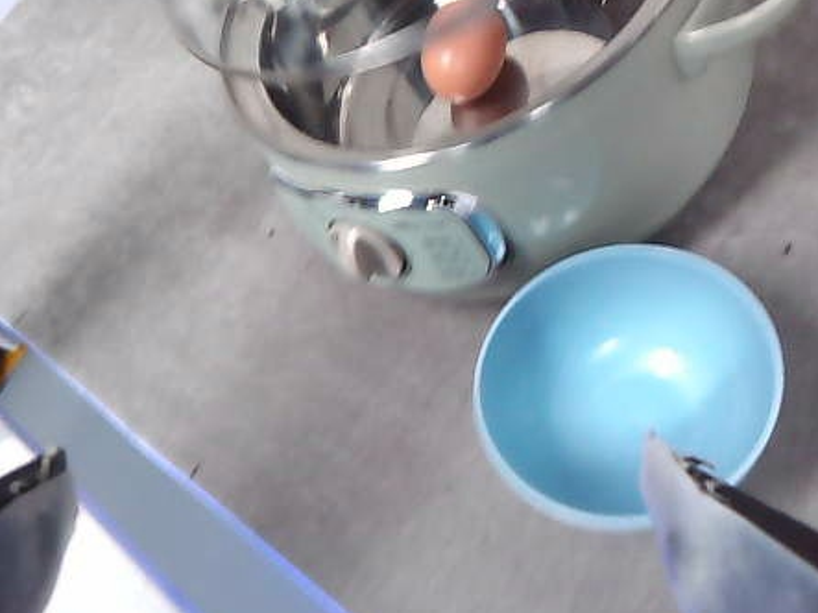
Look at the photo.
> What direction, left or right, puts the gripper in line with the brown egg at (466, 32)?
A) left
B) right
B) right
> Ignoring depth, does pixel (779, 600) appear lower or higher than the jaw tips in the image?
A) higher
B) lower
B) lower
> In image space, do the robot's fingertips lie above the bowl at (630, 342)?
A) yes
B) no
B) no
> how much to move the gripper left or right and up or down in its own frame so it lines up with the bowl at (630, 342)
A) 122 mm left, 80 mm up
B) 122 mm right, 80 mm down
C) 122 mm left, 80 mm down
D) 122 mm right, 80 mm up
B) 122 mm right, 80 mm down
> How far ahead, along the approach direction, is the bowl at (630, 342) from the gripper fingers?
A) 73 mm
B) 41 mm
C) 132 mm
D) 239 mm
D) 239 mm
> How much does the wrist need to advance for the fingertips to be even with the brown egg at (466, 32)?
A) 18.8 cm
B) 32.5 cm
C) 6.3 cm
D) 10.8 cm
B) 32.5 cm
